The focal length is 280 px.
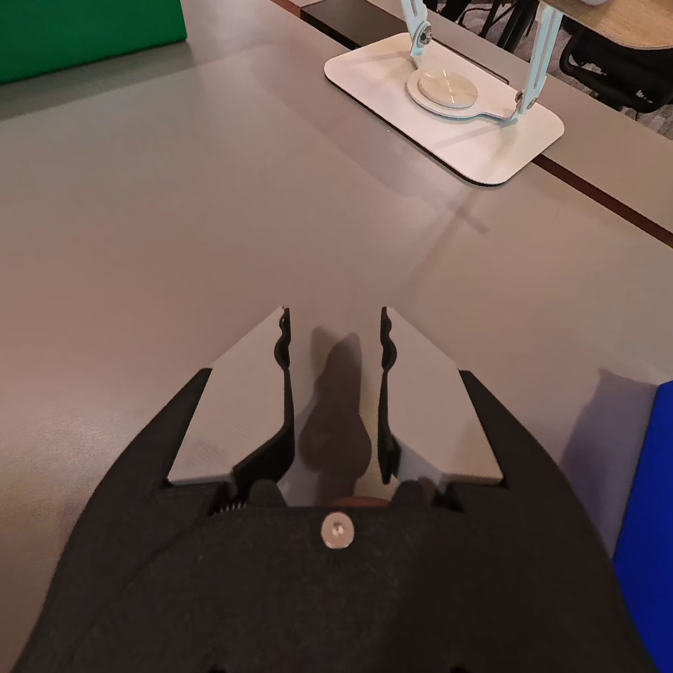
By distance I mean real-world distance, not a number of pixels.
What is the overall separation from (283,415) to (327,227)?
17.1cm

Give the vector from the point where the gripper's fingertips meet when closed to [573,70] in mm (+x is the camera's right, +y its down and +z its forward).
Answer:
(1084, -1198, 1136)

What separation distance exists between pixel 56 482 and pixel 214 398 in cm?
11.9

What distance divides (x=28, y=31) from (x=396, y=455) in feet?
1.313

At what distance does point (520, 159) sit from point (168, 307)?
329 mm

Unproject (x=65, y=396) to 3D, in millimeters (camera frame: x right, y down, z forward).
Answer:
(-141, 31, 147)

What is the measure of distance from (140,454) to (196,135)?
0.269 m

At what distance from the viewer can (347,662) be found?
0.037 meters

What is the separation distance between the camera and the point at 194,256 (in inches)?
7.46

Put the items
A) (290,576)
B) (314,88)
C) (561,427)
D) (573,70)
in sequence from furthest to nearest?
(573,70) > (314,88) > (561,427) > (290,576)

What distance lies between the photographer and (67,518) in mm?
127

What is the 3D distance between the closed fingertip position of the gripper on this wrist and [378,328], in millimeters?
42

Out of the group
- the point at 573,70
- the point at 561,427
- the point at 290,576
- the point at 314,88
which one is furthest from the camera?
the point at 573,70

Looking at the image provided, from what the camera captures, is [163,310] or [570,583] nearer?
[570,583]

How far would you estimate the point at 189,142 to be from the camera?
23.3 cm

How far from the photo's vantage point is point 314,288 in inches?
7.48

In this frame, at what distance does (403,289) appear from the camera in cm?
19.7

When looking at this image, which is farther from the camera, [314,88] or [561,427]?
[314,88]

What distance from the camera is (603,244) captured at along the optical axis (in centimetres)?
23.8

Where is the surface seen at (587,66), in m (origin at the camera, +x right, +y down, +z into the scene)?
(1.229, -1.320, 1.382)

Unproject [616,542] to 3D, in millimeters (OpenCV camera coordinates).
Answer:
(146, 107, 147)

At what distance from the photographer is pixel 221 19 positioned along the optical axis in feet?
1.038

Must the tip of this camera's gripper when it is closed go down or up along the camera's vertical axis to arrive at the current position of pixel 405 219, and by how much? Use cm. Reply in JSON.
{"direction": "up", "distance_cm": 7.8}

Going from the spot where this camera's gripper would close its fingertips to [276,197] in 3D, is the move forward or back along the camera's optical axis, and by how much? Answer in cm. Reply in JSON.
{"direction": "forward", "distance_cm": 6.6}

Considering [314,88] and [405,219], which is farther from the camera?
[314,88]

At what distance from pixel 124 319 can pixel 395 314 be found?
15.7 centimetres

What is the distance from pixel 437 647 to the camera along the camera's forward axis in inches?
1.50
